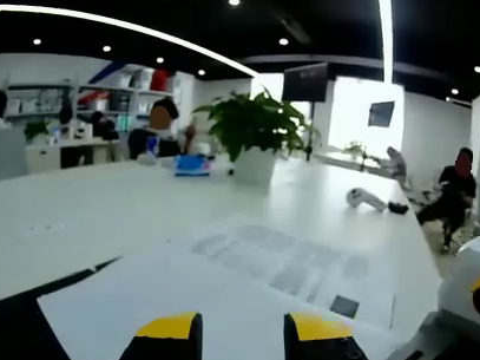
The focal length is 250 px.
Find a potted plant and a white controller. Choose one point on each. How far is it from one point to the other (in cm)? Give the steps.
Potted plant: at (260, 128), depth ~ 72.8 cm
White controller: at (357, 196), depth ~ 68.9 cm
Offset in the image plane ~ 35.9 cm
Depth offset = 72.8 - 68.9 = 3.9 cm
Total distance = sqrt(offset in the image plane**2 + depth offset**2) = sqrt(35.9**2 + 3.9**2) = 36.1 cm
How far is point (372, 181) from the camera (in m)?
1.344
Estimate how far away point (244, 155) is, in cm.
80.0
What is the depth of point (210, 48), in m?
4.678
